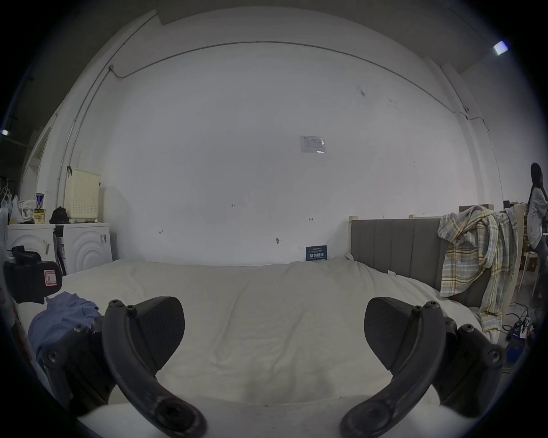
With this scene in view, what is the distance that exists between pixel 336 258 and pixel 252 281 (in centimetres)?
71.9

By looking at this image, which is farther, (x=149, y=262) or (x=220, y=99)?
(x=220, y=99)

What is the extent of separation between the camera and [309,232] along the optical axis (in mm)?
1238

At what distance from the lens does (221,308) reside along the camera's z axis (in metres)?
0.524

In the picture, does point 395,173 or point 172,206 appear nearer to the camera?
point 172,206

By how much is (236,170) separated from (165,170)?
64.3 cm

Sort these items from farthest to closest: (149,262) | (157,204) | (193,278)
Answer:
(157,204) → (149,262) → (193,278)

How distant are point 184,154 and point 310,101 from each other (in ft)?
4.074

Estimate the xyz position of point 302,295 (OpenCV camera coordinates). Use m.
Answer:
(0.119, 0.317, 0.619)

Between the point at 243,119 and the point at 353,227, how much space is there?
126.2 centimetres

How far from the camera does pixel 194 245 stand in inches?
46.03

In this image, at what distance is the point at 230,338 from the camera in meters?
0.360

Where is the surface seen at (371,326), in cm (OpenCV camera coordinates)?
(5.7, 6.2, 7.0)

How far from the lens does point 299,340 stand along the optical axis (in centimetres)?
35.1

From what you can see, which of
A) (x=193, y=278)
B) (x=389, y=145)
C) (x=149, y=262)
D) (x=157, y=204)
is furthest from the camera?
(x=389, y=145)

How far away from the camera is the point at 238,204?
1.204 meters

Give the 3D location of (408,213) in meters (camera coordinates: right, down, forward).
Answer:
(1.414, -0.057, 1.323)

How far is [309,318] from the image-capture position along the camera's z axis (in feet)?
1.468

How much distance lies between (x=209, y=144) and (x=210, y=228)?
704 millimetres

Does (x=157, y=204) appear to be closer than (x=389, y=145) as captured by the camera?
Yes

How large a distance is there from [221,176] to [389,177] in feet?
5.078

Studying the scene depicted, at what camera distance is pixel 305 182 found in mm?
1244

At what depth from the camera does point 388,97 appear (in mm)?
1309
